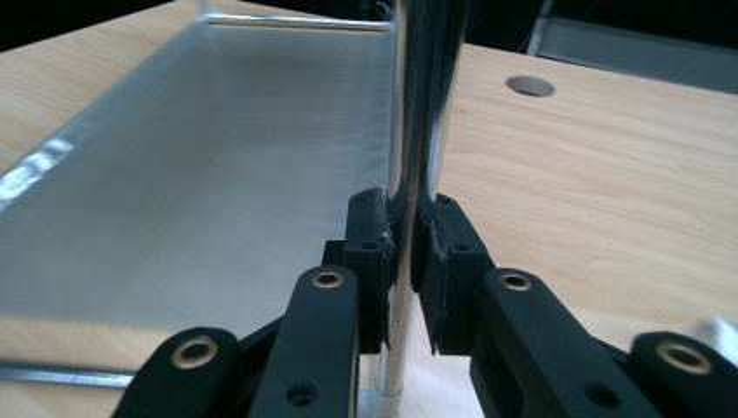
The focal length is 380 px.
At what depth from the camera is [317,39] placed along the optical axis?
485 mm

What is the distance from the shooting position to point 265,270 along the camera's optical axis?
211mm

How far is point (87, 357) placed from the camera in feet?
0.566

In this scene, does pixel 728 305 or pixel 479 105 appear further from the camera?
pixel 479 105

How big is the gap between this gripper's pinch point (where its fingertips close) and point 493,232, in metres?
0.143

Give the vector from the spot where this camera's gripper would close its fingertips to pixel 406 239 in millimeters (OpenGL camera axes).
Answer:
(0, -1, 24)

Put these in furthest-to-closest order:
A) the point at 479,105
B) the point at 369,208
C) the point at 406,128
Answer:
the point at 479,105 → the point at 369,208 → the point at 406,128

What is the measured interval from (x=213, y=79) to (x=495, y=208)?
1.024 ft

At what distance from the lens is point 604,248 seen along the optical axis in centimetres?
22.9

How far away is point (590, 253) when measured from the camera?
0.226 meters

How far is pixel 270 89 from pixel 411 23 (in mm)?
343

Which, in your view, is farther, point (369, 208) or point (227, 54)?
point (227, 54)

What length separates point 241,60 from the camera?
428 mm

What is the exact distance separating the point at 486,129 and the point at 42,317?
323 mm

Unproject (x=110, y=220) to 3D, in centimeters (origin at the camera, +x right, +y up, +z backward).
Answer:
(-16.3, -0.7, -23.7)

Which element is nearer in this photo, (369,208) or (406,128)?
(406,128)

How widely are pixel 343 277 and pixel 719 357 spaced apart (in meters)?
0.058

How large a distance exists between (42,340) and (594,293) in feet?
0.915

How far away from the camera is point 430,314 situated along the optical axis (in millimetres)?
84

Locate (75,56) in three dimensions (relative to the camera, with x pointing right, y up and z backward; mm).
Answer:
(-333, 173, -427)

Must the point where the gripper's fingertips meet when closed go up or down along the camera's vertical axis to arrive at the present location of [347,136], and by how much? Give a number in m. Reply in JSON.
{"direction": "up", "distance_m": 0.066}

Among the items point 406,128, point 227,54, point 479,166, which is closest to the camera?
point 406,128

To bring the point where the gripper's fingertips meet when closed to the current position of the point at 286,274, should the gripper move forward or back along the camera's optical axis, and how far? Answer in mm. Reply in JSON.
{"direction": "forward", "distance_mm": 97}

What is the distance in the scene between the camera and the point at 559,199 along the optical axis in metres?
0.262

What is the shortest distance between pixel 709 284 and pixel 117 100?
1.550 ft

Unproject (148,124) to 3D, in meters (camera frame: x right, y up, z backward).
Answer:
(-0.189, 0.072, -0.323)

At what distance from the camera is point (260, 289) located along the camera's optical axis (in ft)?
0.661
